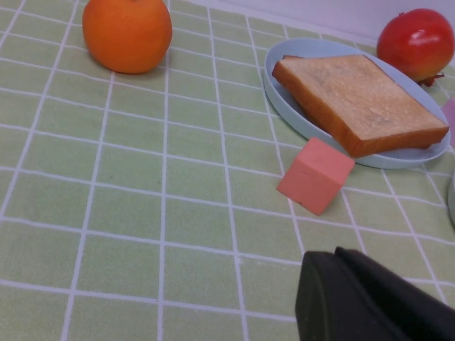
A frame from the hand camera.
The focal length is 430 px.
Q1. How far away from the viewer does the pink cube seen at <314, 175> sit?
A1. That's 290 millimeters.

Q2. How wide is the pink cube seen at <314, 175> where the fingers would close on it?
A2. Looks like 36 millimeters.

